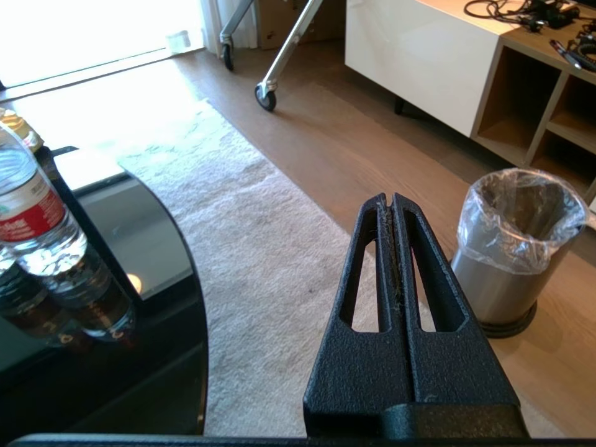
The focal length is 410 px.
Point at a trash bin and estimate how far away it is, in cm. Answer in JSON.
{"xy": [515, 248], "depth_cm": 67.0}
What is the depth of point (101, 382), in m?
0.363
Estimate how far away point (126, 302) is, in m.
0.415
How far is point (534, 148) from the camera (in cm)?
105.4
